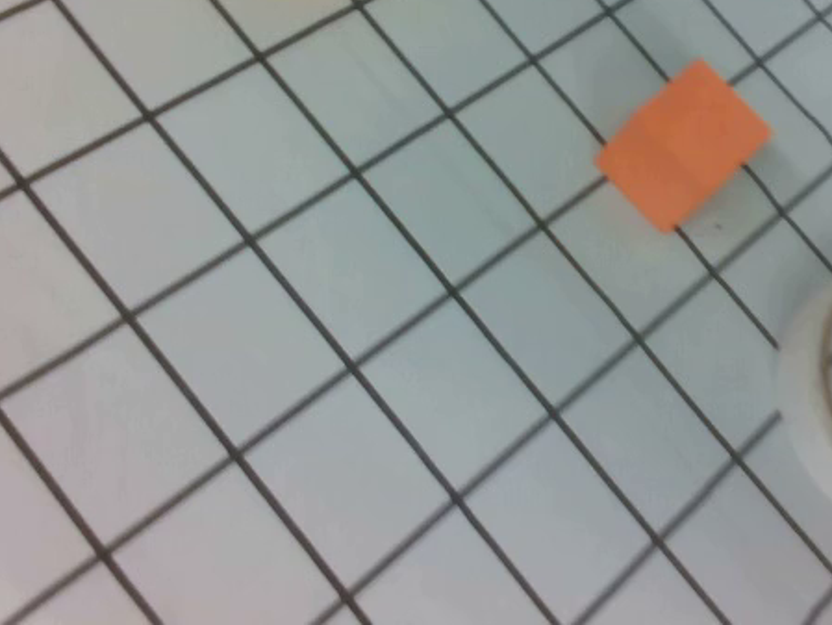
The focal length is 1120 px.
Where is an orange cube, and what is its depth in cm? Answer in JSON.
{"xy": [677, 151], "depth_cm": 34.9}
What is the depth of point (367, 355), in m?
0.325
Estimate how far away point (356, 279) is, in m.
0.334
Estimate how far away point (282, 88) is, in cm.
35.1
